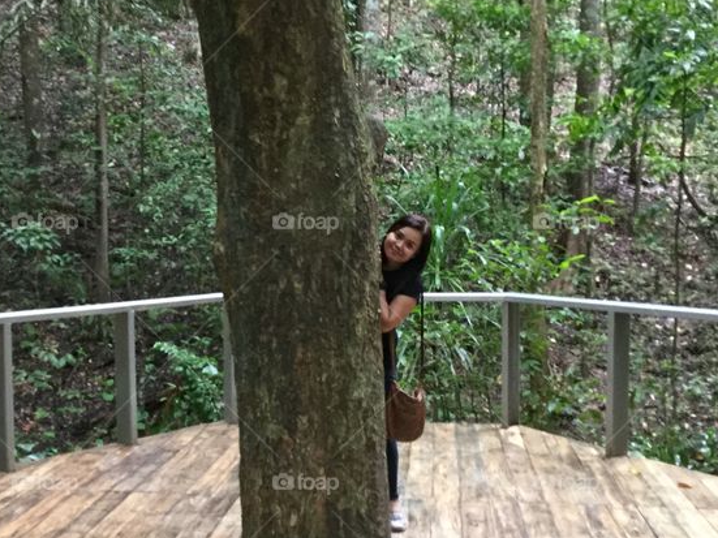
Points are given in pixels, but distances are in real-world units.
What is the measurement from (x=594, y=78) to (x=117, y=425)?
346 inches

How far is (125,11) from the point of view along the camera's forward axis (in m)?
13.6

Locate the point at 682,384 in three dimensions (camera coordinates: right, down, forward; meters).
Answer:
(3.35, 1.21, 10.66)

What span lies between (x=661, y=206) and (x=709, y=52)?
4.52 metres

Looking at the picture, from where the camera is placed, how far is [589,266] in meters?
12.4

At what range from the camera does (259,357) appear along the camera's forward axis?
3787mm

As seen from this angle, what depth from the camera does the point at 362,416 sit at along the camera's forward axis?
3879 mm

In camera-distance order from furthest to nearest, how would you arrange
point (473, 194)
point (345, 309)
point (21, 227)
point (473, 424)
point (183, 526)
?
point (21, 227) > point (473, 194) > point (473, 424) > point (183, 526) > point (345, 309)

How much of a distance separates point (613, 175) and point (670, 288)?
3029mm

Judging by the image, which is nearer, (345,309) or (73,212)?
(345,309)

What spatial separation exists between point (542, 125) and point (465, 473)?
16.3ft

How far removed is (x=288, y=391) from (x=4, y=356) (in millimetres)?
2292

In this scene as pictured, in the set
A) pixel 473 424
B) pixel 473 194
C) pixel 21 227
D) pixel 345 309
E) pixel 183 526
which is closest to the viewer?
pixel 345 309

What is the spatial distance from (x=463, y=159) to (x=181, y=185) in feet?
12.8

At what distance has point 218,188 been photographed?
3837mm

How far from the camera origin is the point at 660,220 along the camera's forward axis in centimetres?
1428

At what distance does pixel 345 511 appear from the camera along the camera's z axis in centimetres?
387

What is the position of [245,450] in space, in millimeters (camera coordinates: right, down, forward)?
(-450, 719, 3918)

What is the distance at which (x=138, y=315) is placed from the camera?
42.4 ft

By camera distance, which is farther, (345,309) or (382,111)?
(382,111)

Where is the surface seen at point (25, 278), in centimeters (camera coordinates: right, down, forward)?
(-474, 13, 1388)

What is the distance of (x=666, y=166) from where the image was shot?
36.4ft

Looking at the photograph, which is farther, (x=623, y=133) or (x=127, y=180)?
(x=127, y=180)
